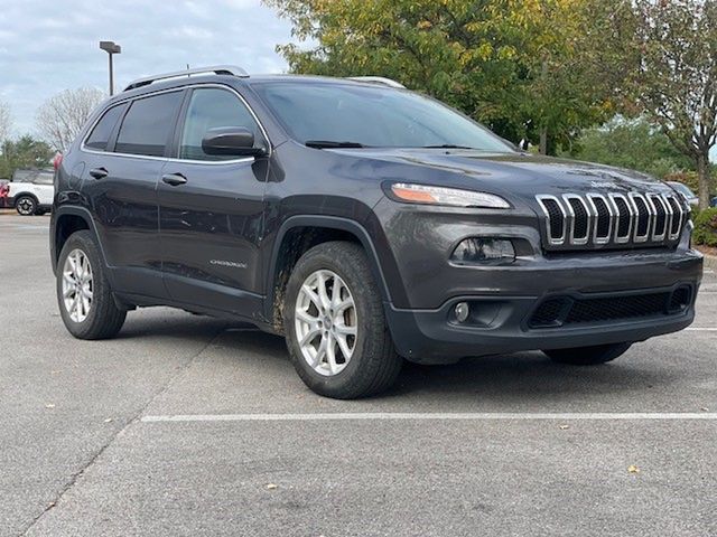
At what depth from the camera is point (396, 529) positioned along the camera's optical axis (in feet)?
11.1

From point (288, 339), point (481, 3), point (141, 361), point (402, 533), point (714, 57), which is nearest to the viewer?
point (402, 533)

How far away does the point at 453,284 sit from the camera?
4723mm

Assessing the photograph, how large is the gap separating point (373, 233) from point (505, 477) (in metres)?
1.49

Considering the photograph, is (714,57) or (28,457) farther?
(714,57)

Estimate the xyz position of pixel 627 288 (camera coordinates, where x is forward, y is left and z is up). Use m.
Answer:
(4.99, -1.33, -0.10)

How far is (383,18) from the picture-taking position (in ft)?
71.1

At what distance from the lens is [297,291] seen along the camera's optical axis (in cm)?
537

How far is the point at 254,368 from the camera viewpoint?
6.22 metres

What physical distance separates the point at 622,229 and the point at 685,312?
81cm

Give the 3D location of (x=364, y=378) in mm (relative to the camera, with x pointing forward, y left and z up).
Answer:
(5078, -31, -552)

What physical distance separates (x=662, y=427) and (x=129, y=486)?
240cm

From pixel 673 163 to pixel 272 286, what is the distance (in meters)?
59.3

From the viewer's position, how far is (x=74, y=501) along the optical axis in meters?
3.71

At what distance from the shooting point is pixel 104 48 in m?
31.9

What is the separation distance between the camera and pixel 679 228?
5391mm

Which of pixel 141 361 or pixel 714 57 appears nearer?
pixel 141 361

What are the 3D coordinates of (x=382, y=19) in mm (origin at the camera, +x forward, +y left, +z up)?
(21672, -515, 5325)

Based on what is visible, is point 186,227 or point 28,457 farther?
point 186,227

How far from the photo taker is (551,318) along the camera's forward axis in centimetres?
490

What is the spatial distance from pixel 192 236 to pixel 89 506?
268cm

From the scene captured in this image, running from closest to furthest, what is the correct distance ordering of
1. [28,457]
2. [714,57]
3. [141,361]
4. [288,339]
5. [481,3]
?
[28,457], [288,339], [141,361], [714,57], [481,3]

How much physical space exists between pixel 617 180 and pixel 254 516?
108 inches
